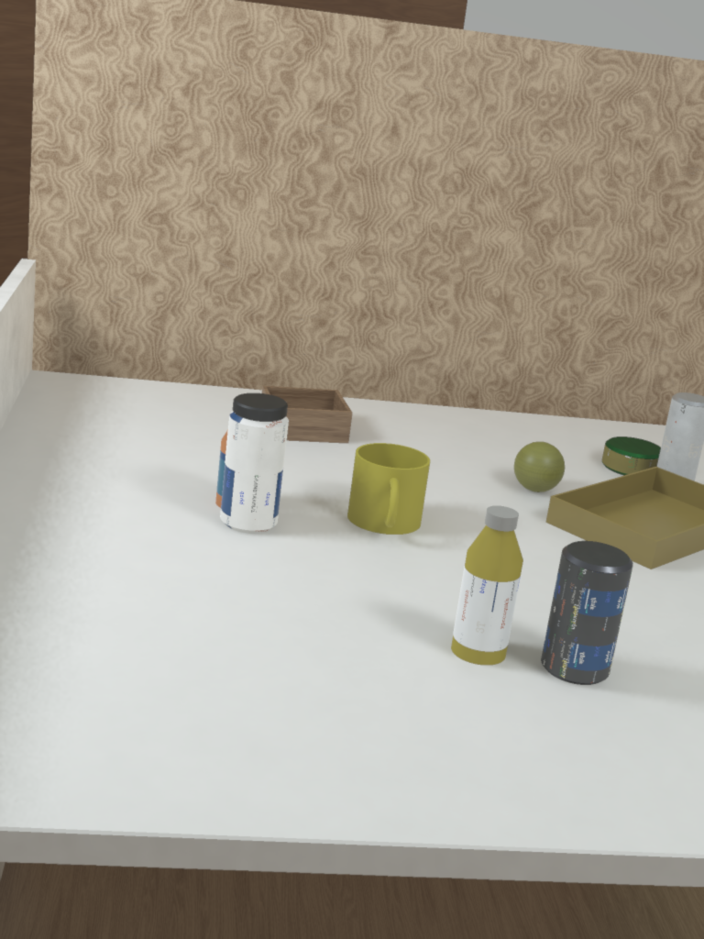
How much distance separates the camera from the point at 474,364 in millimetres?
2039

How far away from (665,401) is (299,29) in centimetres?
84.0

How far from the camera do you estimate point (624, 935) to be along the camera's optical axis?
6.826 ft

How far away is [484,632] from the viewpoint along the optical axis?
117.8cm

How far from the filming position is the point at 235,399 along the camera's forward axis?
1385mm

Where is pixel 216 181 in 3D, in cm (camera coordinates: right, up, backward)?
(-20.4, 43.5, -189.7)

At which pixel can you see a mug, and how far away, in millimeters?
(388, 488), 1441 millimeters

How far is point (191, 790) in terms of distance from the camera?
3.108 feet

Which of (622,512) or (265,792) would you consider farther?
(622,512)

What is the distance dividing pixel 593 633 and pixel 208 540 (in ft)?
1.475

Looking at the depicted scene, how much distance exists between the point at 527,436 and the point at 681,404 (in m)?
0.276

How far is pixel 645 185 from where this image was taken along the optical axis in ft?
6.442

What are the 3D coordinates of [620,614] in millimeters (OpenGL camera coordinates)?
(248, -134, -1162)

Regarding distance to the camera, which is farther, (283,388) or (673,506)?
(283,388)

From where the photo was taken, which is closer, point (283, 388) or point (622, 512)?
point (622, 512)

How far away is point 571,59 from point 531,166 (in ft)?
0.544

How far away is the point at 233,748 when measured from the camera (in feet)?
3.305

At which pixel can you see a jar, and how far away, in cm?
[254, 462], 138.1 cm

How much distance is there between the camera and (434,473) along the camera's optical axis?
1677 mm
